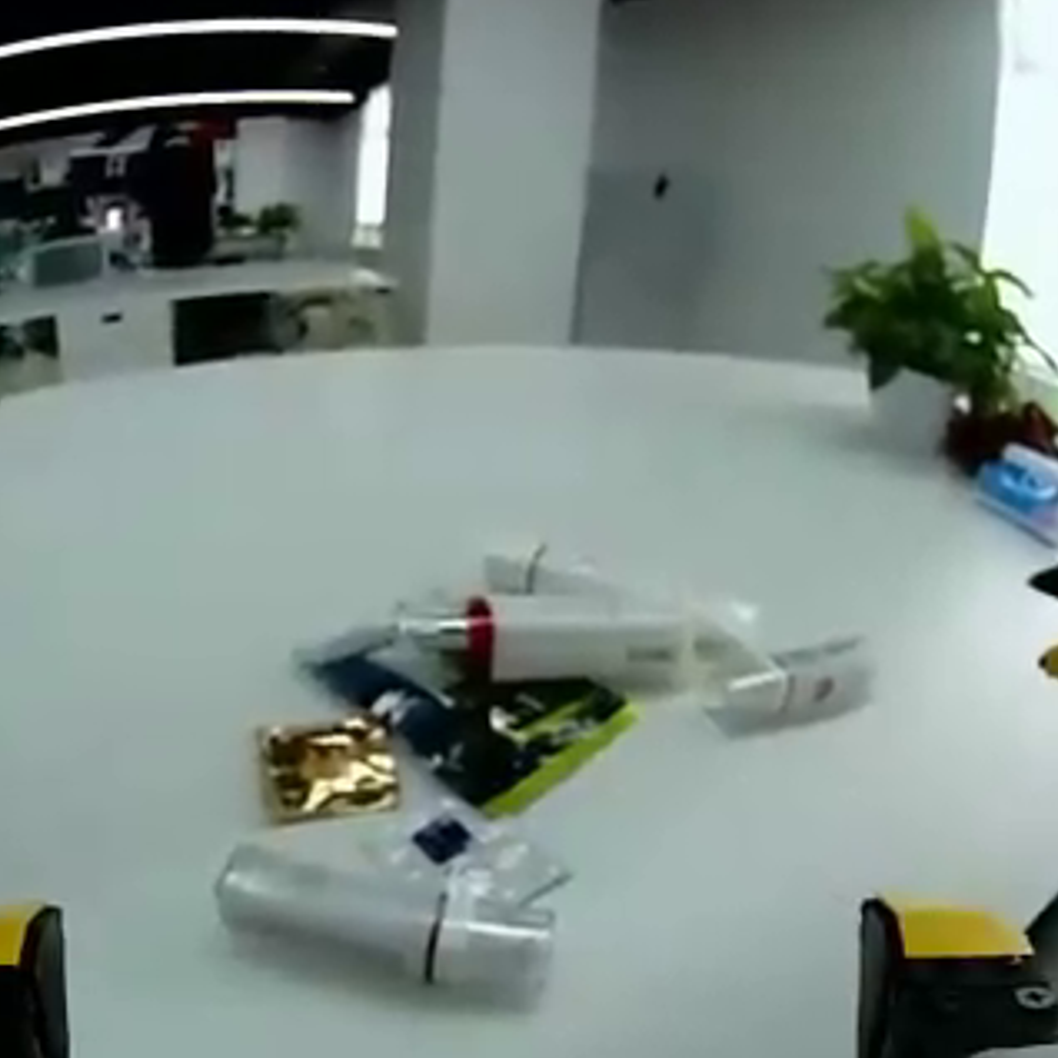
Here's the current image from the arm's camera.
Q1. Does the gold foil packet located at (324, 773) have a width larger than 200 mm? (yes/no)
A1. no

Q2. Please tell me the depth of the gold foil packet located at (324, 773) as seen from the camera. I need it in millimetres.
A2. 319 mm

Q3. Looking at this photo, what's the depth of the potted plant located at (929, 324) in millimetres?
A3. 767 mm

